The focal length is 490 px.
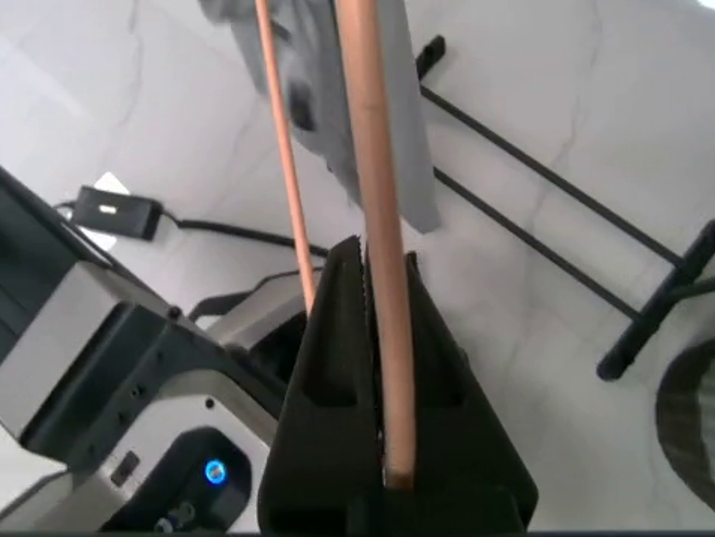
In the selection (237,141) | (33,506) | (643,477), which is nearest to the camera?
(33,506)

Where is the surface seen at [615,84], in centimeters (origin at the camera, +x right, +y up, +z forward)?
(57.3, 41.0, 110.7)

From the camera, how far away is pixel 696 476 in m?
0.868

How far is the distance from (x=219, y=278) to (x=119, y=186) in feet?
1.180

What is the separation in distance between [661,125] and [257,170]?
90.6 centimetres

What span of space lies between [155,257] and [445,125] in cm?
75.7

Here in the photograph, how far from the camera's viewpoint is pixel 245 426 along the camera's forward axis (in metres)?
0.338

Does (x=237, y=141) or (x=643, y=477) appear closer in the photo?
(x=643, y=477)

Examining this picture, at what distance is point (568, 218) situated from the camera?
1071 millimetres

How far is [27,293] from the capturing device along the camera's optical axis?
14.36 inches

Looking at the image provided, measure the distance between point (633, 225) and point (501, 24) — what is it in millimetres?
555

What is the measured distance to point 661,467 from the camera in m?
0.972

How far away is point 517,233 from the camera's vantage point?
1076 millimetres

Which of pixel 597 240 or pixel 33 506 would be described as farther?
pixel 597 240

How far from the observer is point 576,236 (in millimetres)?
1064

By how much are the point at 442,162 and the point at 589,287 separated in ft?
1.349

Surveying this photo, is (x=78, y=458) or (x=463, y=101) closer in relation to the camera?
(x=78, y=458)

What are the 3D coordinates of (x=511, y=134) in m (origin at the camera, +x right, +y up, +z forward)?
(0.347, 0.303, 1.115)

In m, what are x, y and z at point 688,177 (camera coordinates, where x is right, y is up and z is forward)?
(0.696, 0.191, 1.055)

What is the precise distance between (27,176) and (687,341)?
62.03 inches

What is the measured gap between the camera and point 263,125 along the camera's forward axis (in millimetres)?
1176

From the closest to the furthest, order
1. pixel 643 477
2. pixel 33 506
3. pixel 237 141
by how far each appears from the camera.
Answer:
1. pixel 33 506
2. pixel 643 477
3. pixel 237 141

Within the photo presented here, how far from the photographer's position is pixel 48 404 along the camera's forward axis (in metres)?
0.352
